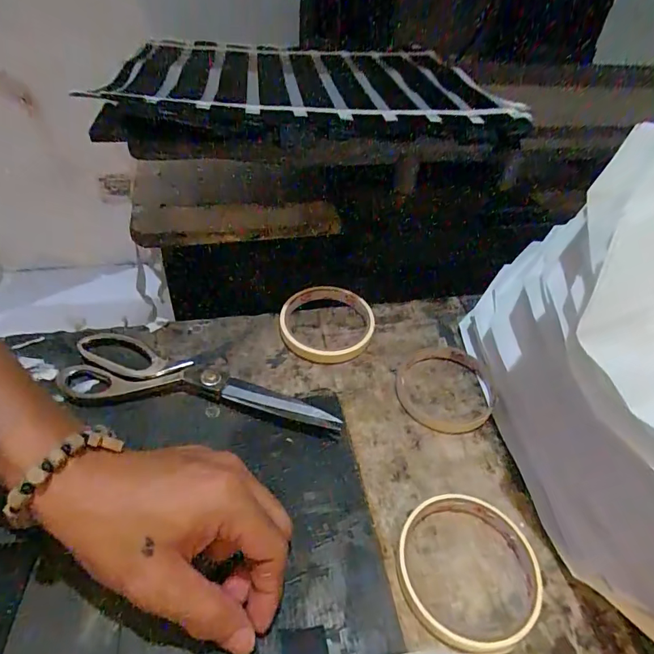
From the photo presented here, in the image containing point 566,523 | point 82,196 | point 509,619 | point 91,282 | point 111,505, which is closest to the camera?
point 111,505

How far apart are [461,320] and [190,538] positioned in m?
0.317

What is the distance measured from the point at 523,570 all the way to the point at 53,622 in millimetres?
277

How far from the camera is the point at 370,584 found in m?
0.265

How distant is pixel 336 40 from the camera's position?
50.7 cm

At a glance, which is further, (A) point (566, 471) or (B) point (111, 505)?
(A) point (566, 471)

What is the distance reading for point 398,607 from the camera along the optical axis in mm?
258

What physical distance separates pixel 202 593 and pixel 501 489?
8.52 inches

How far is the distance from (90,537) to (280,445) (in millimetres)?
146

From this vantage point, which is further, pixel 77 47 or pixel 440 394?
pixel 77 47

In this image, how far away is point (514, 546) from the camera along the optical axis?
28.1 centimetres

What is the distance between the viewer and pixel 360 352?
39.9 centimetres

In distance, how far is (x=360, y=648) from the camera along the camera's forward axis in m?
0.241

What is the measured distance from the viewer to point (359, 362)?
0.394 meters

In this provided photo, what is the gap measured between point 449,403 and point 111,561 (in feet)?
0.876

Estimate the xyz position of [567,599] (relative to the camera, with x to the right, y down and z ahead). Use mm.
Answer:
(147, 168, 265)

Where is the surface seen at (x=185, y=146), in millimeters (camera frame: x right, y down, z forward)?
(-126, -161, 384)

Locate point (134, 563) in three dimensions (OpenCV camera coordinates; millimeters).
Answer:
(-93, 114, 208)

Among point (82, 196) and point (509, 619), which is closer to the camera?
point (509, 619)

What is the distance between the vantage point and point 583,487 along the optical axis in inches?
11.39

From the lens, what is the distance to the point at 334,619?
0.250 m

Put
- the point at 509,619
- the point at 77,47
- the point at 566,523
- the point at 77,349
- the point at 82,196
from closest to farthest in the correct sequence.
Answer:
the point at 509,619 < the point at 566,523 < the point at 77,349 < the point at 77,47 < the point at 82,196

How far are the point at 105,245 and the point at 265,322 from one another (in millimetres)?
858
